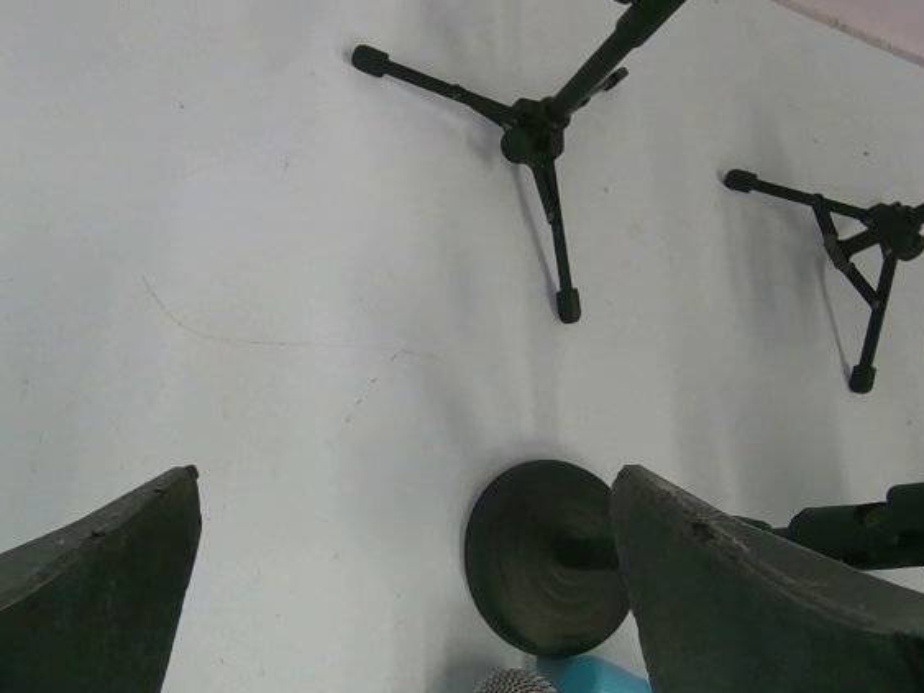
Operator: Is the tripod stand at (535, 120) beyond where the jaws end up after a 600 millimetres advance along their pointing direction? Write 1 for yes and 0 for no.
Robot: 0
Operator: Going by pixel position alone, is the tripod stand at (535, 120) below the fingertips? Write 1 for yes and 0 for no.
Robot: 0
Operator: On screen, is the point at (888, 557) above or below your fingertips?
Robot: below
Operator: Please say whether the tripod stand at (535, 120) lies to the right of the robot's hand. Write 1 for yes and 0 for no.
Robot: 1
